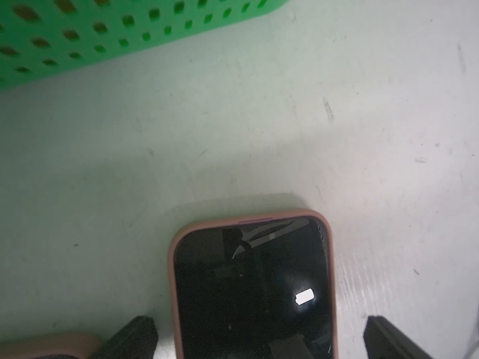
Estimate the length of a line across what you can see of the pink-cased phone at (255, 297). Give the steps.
Actual size ~ 7.9 cm
Endpoints: (171, 303), (334, 293)
Size in pixels = sqrt((334 - 171)**2 + (303 - 293)**2) = 163 px
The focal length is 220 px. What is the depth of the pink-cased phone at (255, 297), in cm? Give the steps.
Distance = focal length * actual size / size in pixels = 220 * 7.9 / 163 = 10.7 cm
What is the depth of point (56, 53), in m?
0.074
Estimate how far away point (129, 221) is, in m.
0.095
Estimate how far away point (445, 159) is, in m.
0.140
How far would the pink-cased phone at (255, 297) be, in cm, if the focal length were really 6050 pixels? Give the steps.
Distance = focal length * actual size / size in pixels = 6050 * 7.9 / 163 = 293.2 cm
